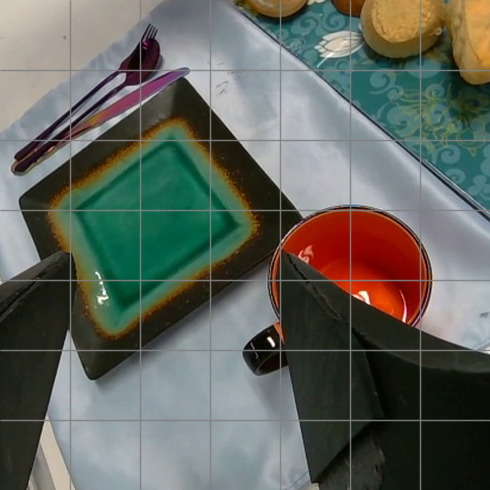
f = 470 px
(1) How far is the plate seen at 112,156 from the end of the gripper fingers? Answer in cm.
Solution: From the end effector fingertips to the plate seen at 112,156 it is 32 centimetres.
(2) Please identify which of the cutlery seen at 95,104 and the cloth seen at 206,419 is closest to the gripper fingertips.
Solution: Measured against the cutlery seen at 95,104 and the cloth seen at 206,419, the gripper tips sit closer to the cloth.
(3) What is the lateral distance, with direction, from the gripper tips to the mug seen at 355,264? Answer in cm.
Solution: For the fingers to line up with the mug seen at 355,264, the hand should shift 12 centimetres to the right.
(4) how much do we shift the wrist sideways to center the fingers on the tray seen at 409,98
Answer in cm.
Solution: Lining my fingers up with the tray seen at 409,98 takes a sideways move of 18 centimetres to the right.
